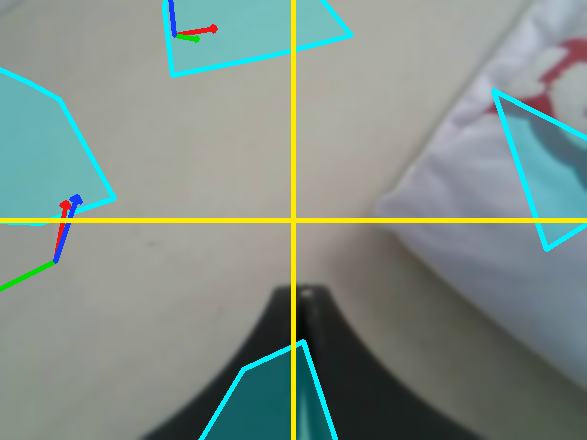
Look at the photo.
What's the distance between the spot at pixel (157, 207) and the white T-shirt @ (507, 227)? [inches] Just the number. 7.9
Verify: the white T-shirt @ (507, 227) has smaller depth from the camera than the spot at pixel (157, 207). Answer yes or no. Yes.
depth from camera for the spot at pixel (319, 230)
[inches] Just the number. 11.0
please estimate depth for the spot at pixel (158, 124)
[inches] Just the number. 12.3
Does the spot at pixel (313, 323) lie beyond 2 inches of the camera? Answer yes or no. Yes.
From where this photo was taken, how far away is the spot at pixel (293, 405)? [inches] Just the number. 2.8
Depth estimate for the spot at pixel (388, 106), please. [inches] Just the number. 11.6
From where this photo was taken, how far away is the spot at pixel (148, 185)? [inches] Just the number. 11.9
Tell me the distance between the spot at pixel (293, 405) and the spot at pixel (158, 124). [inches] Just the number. 10.8
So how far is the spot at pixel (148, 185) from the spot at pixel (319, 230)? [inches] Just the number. 4.5
